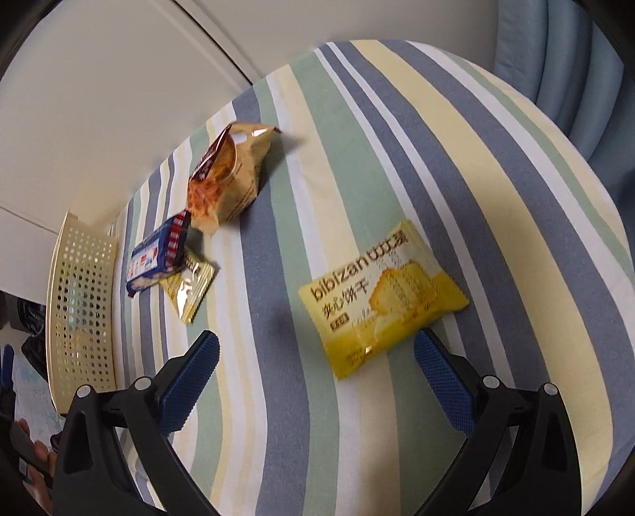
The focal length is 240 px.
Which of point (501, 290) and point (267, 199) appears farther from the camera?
point (267, 199)

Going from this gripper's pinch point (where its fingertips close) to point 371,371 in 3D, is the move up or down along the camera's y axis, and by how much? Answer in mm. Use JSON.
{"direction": "down", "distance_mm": 20}

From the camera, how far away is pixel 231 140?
0.16 m

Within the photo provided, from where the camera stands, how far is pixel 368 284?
0.12 meters

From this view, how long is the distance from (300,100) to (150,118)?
197 millimetres

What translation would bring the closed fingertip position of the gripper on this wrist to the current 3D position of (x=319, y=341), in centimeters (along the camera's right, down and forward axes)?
(0.1, 0.8, 0.3)

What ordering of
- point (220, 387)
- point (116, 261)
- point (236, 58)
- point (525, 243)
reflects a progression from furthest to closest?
point (116, 261)
point (236, 58)
point (220, 387)
point (525, 243)

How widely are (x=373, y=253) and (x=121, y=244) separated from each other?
14.21 inches

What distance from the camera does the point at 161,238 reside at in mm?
170

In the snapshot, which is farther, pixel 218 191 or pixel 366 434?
pixel 218 191

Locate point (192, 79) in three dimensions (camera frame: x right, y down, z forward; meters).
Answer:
(-0.145, -0.212, 0.199)

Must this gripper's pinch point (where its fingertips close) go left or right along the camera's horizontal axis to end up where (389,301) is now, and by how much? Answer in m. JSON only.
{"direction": "right", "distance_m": 0.034}

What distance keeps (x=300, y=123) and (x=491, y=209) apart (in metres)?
0.16

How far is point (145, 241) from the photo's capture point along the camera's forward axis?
195 millimetres

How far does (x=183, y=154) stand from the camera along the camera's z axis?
0.26 metres

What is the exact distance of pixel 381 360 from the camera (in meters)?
0.12

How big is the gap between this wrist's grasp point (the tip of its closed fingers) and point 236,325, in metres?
0.06

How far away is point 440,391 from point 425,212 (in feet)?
0.31

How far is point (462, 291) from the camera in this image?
0.356ft

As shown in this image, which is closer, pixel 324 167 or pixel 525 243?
pixel 525 243

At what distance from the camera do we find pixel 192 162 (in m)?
0.25

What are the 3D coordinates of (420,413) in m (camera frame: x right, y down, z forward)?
(0.052, 0.075, 0.096)

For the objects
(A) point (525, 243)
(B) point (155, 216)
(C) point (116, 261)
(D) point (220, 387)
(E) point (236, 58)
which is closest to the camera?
(A) point (525, 243)

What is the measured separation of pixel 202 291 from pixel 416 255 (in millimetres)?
153

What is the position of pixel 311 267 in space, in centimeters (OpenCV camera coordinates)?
(-0.3, 0.3, 14.7)

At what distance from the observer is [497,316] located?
0.315ft

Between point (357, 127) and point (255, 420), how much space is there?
219mm
